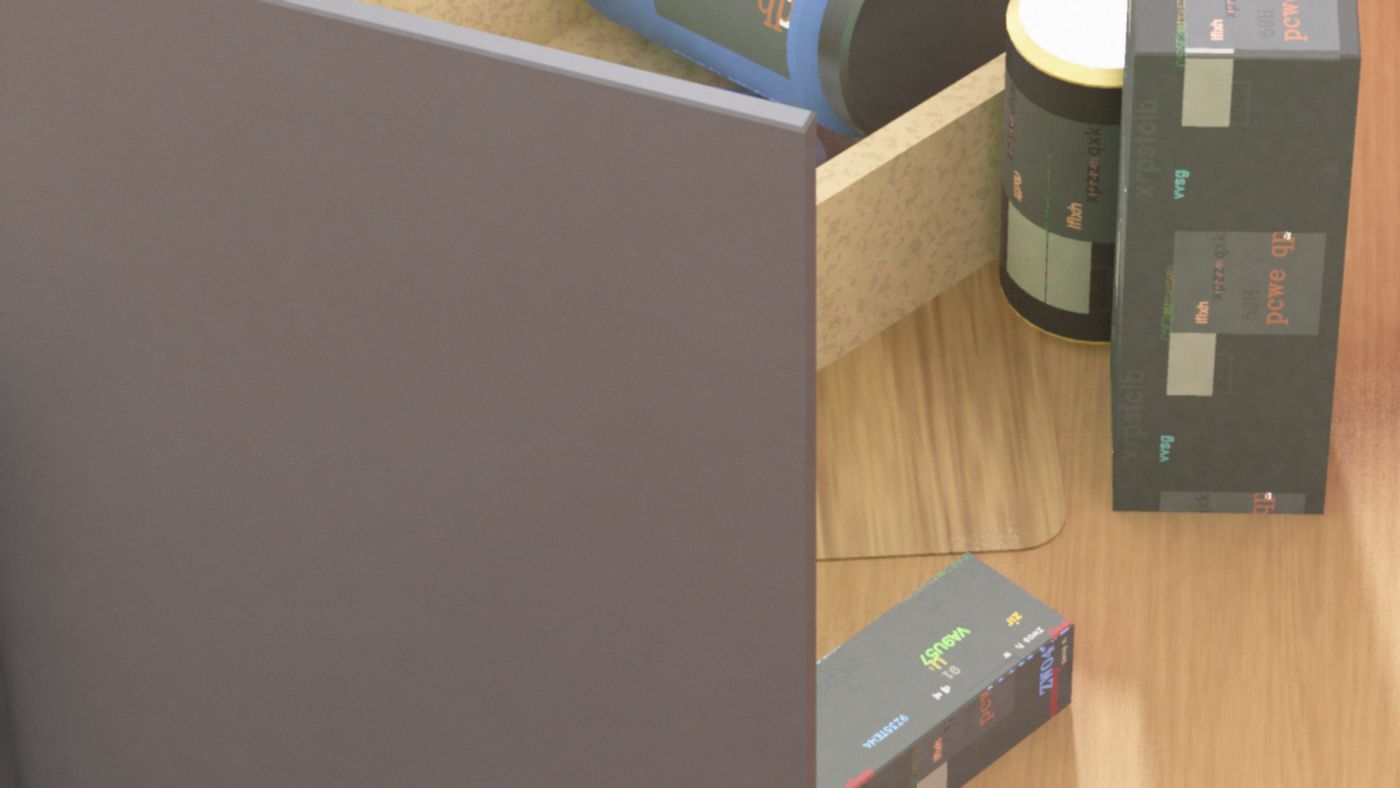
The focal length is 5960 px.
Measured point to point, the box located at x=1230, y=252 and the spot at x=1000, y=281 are 0.16 m apart.
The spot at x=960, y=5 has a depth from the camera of 2.01 m.
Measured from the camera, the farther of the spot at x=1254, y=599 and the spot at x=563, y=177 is the spot at x=1254, y=599.
